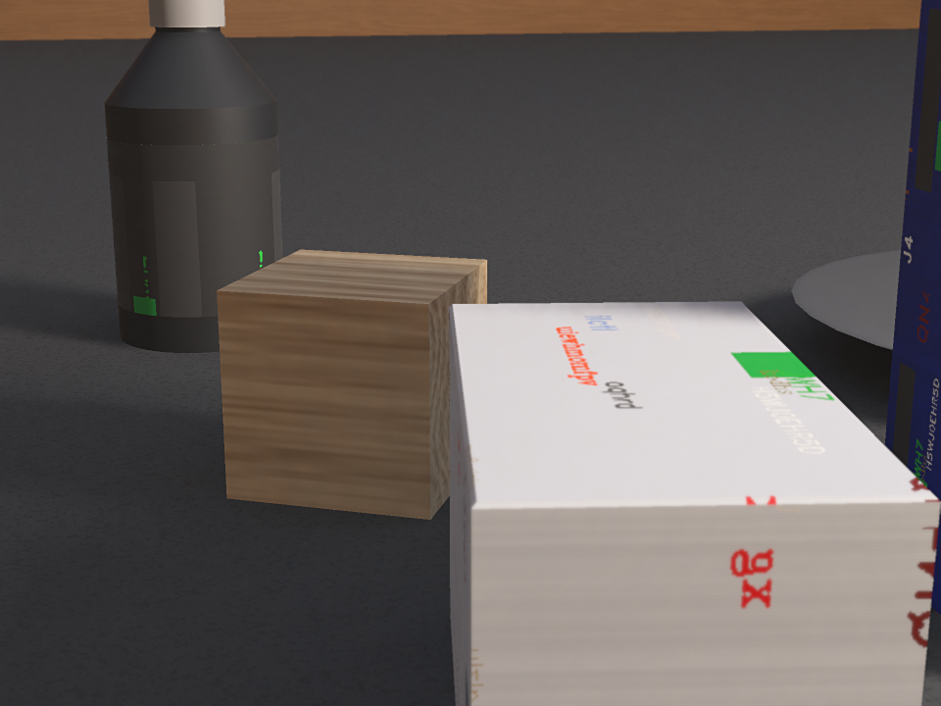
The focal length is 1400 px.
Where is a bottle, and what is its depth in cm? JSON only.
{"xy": [189, 178], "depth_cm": 55.0}
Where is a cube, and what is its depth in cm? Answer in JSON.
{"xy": [342, 379], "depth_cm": 39.2}
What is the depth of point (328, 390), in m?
0.39
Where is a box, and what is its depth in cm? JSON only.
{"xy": [672, 517], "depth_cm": 19.9}
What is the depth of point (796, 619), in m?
0.20
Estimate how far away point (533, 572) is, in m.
0.20
